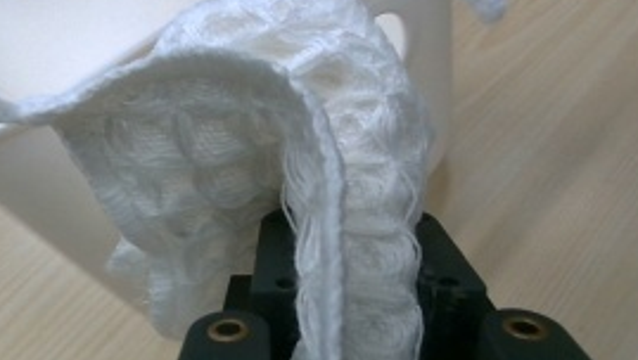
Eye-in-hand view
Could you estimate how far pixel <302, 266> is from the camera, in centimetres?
8.0
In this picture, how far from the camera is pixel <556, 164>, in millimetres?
245
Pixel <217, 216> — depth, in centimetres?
10.2
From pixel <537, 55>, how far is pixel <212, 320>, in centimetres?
27.3
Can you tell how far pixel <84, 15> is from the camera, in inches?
12.6
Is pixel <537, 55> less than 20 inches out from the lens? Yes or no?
Yes
